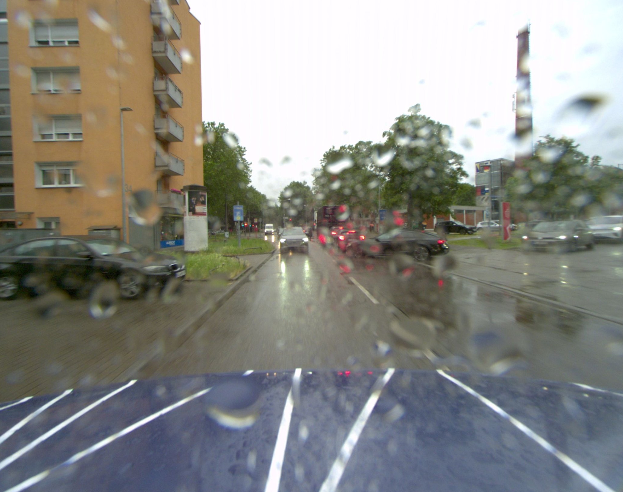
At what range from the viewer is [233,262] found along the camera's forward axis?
1078 cm

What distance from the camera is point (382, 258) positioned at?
13.1 m

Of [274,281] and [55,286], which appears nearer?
[55,286]

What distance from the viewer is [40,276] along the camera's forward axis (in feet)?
18.9

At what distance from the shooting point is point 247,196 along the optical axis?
191 feet

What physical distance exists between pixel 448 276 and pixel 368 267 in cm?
314

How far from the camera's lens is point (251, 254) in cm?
1635

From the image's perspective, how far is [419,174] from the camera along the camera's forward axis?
15.7m

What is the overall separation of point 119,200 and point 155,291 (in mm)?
12867

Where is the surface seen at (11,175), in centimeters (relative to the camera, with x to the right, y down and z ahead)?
(-1795, -422, 1539)

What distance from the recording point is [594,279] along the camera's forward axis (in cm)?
799

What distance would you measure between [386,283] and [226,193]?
35429 mm

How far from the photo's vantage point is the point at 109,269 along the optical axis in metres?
5.81

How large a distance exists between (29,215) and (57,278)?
1485 cm

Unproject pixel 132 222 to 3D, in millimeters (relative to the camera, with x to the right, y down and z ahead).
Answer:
(-11296, -1503, 16743)

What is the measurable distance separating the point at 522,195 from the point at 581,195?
4019mm

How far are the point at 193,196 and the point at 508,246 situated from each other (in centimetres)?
1913

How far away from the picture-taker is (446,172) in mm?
16303

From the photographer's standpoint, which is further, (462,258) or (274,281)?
(462,258)

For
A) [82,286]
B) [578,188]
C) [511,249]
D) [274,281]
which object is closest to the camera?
[82,286]

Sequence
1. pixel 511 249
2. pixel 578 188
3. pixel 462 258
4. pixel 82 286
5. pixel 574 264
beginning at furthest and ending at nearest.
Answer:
pixel 578 188, pixel 511 249, pixel 462 258, pixel 574 264, pixel 82 286

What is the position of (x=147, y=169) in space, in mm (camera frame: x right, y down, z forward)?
(-11333, -5282, 18136)

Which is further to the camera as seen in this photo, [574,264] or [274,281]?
[574,264]
